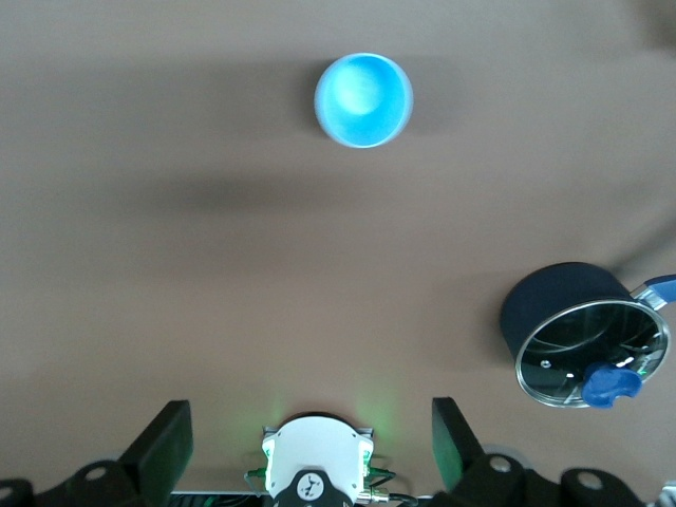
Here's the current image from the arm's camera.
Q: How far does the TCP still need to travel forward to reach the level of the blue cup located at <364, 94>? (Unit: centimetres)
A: 26 centimetres.
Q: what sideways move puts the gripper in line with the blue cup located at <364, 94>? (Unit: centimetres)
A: Right by 4 centimetres.
